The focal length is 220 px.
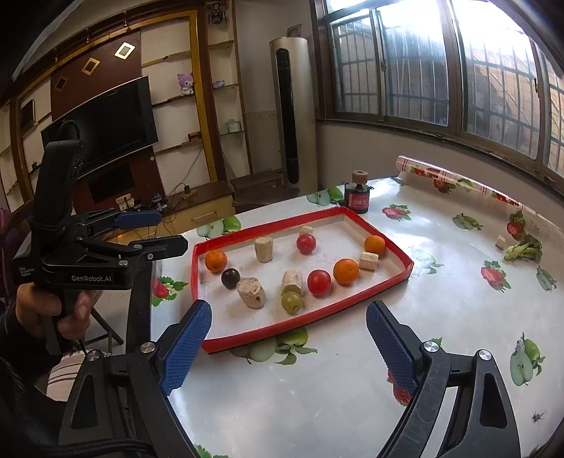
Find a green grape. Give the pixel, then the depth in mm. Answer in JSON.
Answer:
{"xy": [292, 301], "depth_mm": 252}

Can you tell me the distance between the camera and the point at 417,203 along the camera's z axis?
483mm

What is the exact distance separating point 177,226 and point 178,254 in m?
1.742

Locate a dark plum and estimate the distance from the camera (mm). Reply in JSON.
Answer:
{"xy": [230, 277], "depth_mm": 295}

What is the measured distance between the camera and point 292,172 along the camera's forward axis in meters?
2.052

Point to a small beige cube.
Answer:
[500, 242]

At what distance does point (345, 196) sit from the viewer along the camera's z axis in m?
0.461

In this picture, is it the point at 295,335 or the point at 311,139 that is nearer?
the point at 295,335

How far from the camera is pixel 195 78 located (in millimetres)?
1412

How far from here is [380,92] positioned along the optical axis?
1314mm

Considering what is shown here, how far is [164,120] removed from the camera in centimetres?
154.7

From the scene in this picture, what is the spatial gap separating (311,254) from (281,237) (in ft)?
0.245

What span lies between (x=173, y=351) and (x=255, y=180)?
1.647 metres

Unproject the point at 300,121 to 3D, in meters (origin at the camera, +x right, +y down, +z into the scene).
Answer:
(0.116, -1.105, 1.763)

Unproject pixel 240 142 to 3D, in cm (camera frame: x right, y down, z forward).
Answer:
(-46.4, -99.7, 195.5)

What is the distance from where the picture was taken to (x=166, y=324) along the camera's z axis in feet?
0.801

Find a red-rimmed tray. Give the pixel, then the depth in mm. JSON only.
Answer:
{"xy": [349, 298], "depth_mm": 237}

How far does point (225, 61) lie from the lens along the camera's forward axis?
145.9 cm

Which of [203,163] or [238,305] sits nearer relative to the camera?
[238,305]

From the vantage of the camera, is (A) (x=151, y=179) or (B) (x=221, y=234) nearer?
(B) (x=221, y=234)

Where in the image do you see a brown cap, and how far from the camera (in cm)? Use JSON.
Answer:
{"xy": [359, 176], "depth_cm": 41.8}

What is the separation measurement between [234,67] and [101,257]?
7.328 feet
